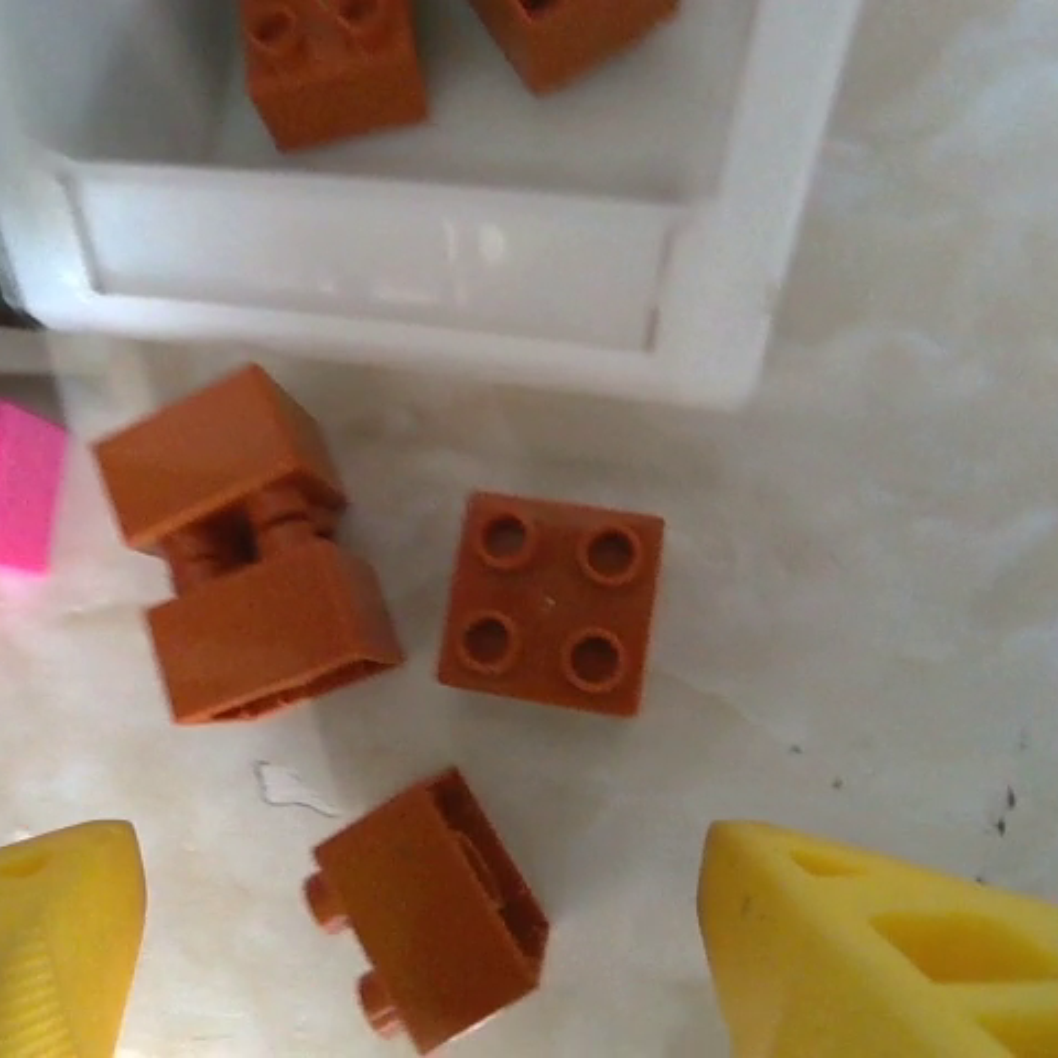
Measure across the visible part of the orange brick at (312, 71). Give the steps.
Physical span ≈ 3.2 cm
Edge pixels: (247, 76), (418, 64)
Span in pixels = √((418 - 247)² + (76 - 64)²) = 171 px
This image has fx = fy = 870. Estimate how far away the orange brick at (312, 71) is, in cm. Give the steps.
Depth = focal length · physical span / span in pixels = 870 · 3.2 / 171 = 16.3 cm
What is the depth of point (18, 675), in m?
0.172
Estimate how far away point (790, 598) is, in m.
0.146
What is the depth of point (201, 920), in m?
0.156
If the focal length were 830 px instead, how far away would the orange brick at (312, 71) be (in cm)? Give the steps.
Depth = focal length · physical span / span in pixels = 830 · 3.2 / 171 = 15.5 cm
